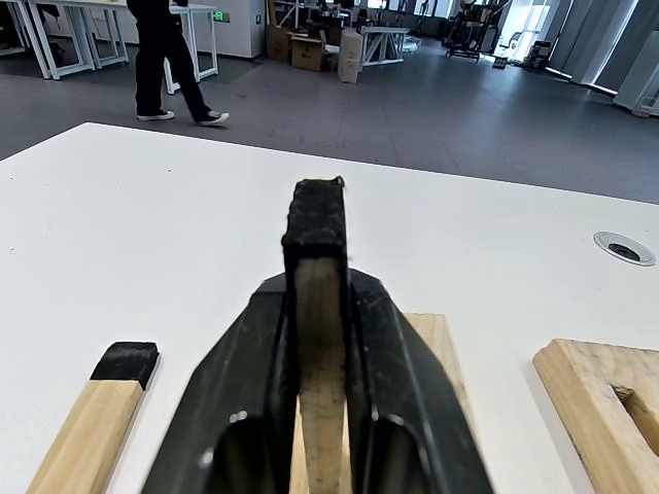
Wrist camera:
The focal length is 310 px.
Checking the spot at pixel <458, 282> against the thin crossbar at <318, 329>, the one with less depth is the thin crossbar at <318, 329>.
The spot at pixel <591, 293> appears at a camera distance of 285 mm.
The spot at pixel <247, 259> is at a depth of 273 mm.
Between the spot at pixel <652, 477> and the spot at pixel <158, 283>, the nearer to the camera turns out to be the spot at pixel <652, 477>.
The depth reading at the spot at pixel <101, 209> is 308 mm.
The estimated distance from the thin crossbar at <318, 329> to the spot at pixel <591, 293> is 323 mm.
